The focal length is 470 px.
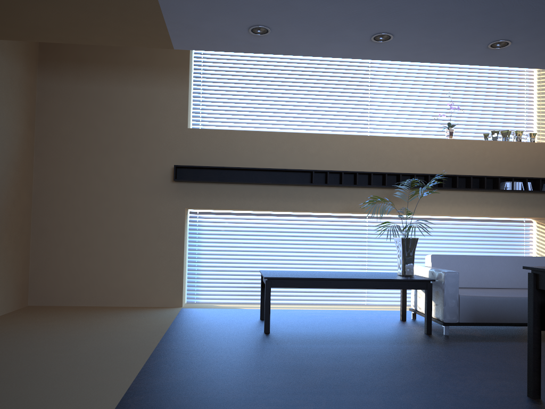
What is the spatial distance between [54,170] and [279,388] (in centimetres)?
485

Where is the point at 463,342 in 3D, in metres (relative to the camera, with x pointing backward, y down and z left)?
(-4.84, 1.29, -1.96)

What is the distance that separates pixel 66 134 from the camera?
6.58 meters

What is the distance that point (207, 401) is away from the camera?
9.88 feet

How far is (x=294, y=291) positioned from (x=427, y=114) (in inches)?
136

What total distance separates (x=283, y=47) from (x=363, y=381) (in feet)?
11.1

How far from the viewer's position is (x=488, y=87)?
7486 millimetres

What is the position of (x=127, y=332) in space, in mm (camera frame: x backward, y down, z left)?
(-4967, 1211, 1527)

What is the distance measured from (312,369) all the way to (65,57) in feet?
18.1

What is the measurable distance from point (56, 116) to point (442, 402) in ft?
19.7

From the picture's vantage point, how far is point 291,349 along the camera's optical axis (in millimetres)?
4405

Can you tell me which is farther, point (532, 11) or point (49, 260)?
point (49, 260)

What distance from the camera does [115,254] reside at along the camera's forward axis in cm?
659

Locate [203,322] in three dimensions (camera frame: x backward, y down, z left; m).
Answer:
(-5.55, 1.25, 0.81)

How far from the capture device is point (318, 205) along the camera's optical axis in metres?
6.84

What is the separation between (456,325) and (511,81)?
14.6 feet

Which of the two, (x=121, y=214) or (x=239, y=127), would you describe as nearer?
(x=121, y=214)

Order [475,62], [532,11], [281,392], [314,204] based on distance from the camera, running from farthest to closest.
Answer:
[314,204] → [475,62] → [532,11] → [281,392]

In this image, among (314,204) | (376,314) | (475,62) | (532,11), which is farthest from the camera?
(314,204)

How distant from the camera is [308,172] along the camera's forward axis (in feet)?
22.2

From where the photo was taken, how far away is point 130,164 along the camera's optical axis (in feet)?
21.8

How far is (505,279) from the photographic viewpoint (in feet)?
19.7

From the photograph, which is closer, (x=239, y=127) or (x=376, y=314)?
(x=376, y=314)
